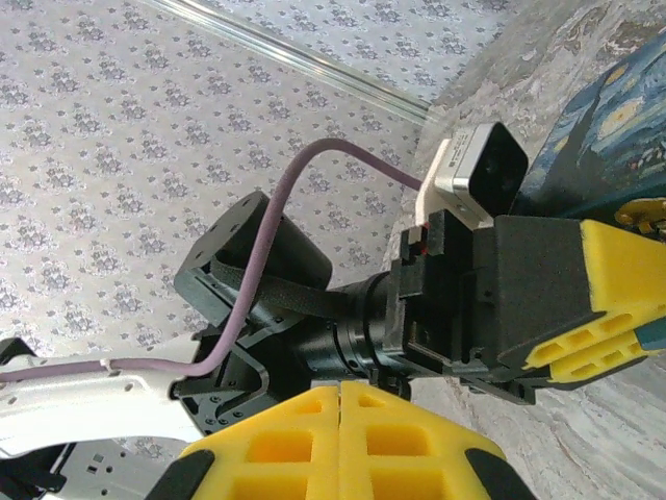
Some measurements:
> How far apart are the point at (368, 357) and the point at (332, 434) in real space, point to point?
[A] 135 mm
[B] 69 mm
A
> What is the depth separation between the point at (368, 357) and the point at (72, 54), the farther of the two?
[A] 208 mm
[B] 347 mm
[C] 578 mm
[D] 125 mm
C
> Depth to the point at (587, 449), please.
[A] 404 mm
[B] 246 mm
B
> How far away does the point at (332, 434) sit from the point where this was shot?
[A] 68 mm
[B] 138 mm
A
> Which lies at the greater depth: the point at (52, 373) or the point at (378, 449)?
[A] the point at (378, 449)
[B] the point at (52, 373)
B
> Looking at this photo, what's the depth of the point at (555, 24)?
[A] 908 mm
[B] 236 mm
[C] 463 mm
C
